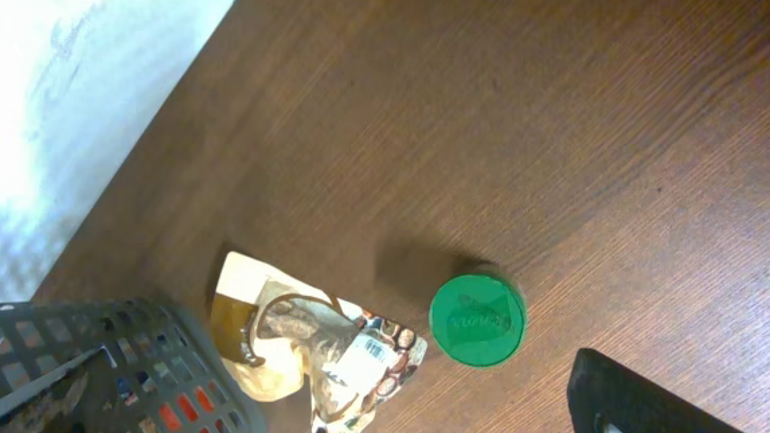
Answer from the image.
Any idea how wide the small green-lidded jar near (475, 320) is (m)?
0.065m.
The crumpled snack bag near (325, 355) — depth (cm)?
39.1cm.
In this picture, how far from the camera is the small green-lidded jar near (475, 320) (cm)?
30.6cm.
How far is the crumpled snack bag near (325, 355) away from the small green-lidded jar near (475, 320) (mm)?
148mm.
